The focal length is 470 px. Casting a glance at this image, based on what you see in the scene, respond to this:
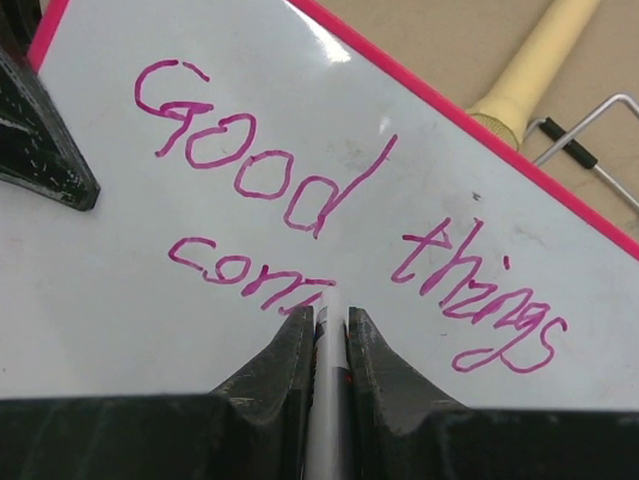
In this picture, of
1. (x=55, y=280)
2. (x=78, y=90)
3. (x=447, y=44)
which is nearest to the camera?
(x=78, y=90)

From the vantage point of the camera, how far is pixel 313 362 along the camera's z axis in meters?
0.11

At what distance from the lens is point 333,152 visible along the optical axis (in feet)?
0.61

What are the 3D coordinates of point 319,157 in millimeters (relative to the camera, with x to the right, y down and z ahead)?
(0, -33, 188)

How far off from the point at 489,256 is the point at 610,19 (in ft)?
1.10

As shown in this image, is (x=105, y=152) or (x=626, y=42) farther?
(x=626, y=42)

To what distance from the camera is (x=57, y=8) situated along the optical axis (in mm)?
183

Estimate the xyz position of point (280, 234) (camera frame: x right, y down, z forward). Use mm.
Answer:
(-16, -2, 196)

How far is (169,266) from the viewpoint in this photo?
203 millimetres

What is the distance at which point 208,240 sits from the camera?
0.20 m

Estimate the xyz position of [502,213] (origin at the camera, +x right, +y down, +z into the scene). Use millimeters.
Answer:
(74, -11, 188)

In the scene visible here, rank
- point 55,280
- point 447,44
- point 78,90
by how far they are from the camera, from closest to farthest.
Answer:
point 78,90, point 55,280, point 447,44

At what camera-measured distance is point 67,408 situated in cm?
3.3

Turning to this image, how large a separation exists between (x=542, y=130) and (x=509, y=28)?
9.0 centimetres

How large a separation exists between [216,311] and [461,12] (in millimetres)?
317

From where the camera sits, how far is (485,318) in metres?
0.20

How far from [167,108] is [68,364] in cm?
12.8

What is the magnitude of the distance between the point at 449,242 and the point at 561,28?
262 millimetres

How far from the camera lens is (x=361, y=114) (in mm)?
182

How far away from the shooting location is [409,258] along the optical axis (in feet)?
0.64

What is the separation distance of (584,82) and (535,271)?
26.9cm

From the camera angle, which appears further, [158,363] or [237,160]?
[158,363]
